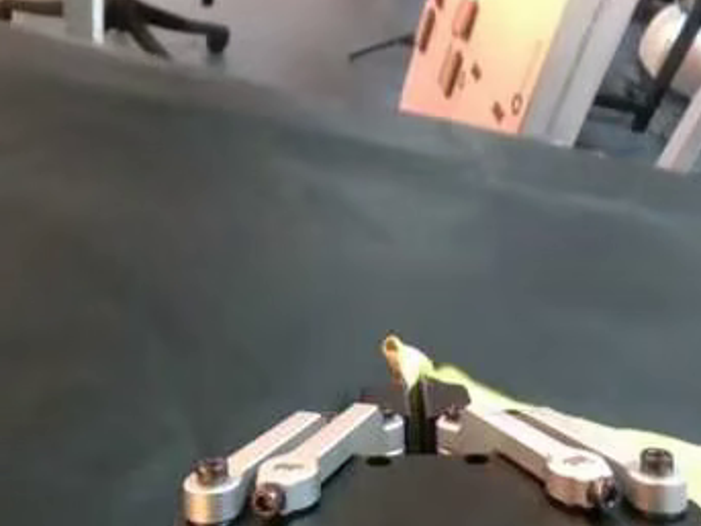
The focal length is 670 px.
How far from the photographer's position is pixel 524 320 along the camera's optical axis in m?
0.293

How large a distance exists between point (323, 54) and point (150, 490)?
7.238ft

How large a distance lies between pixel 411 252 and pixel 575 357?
0.085 m

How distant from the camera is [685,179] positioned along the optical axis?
16.41 inches

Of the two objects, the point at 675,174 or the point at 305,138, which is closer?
the point at 305,138

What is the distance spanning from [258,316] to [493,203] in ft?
0.496

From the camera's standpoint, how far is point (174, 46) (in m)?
2.047

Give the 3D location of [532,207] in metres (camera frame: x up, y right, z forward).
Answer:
(0.030, 0.098, 0.356)

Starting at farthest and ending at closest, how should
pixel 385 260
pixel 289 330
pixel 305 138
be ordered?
1. pixel 305 138
2. pixel 385 260
3. pixel 289 330

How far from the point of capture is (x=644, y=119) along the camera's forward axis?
228.2cm

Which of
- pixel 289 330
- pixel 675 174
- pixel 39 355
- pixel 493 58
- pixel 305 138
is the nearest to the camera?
pixel 39 355

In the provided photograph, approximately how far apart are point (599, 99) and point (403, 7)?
907 mm

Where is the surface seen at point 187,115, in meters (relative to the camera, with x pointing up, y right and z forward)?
(0.076, -0.083, 0.347)

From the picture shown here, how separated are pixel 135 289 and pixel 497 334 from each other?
0.147 metres

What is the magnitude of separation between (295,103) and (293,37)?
2.053 metres

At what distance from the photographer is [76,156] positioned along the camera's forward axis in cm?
30.7

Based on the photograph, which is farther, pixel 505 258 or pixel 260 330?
pixel 505 258

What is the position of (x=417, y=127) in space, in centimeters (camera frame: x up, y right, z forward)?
(7.9, 4.0, 39.0)

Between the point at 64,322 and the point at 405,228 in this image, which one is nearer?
the point at 64,322

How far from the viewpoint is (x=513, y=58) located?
3.740 feet

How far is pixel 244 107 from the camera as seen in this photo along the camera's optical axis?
364 mm

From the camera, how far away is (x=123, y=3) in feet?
5.814

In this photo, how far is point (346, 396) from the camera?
24.5cm
